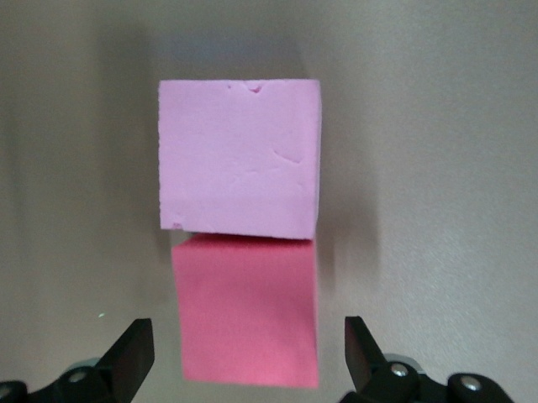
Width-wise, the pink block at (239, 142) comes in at 6.3 centimeters.
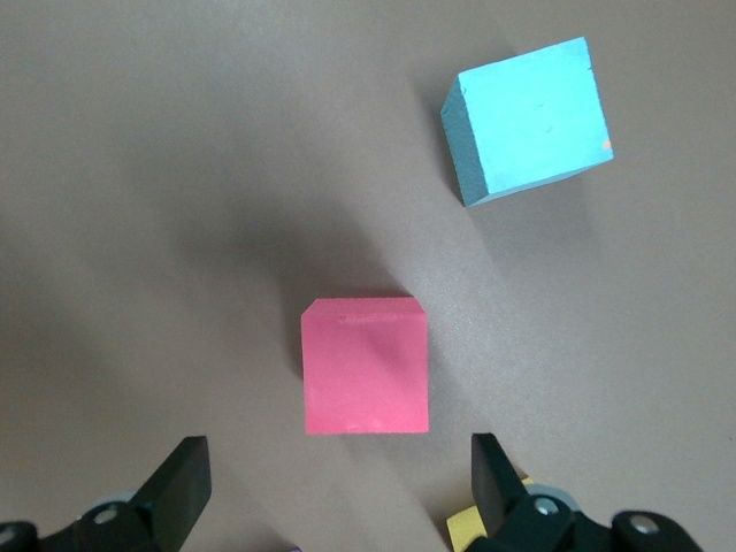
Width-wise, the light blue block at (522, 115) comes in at 7.5 centimeters.
